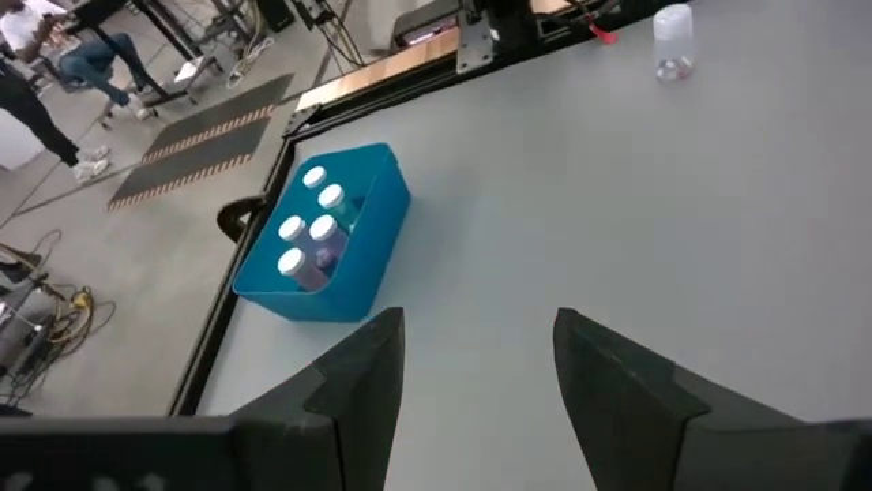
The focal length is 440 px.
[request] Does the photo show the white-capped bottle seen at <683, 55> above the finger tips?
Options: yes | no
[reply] yes
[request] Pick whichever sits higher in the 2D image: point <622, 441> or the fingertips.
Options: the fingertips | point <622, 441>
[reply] the fingertips
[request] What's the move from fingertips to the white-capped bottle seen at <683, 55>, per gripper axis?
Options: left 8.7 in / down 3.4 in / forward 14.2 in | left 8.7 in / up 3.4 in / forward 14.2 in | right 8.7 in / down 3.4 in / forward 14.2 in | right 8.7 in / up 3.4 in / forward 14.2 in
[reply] right 8.7 in / up 3.4 in / forward 14.2 in
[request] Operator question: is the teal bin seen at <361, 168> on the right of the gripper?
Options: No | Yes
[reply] No
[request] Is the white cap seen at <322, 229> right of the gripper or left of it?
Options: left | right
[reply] left
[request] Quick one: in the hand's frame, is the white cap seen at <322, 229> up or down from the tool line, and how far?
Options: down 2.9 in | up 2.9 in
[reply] down 2.9 in
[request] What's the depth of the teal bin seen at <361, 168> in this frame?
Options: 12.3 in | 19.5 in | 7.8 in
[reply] 19.5 in
